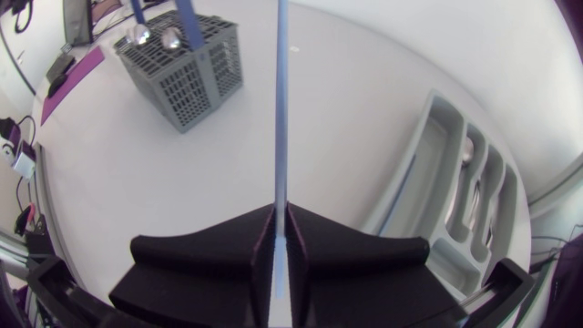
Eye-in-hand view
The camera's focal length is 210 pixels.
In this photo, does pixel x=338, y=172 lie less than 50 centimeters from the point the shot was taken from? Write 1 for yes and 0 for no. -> 1
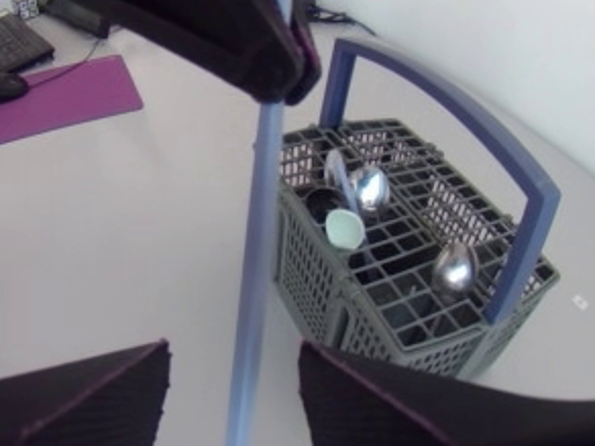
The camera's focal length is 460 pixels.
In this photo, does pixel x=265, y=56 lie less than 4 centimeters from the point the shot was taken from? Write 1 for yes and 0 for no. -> 0
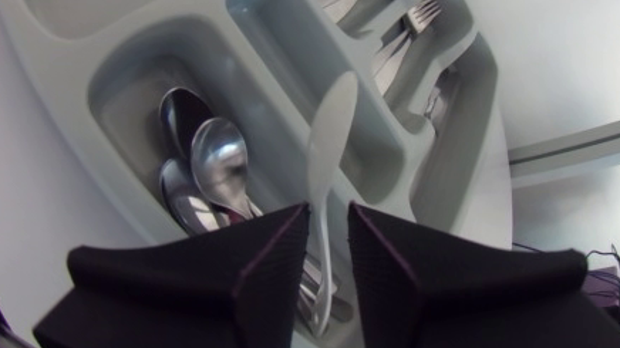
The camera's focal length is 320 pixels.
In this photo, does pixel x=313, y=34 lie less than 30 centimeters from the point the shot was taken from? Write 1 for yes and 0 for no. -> 1
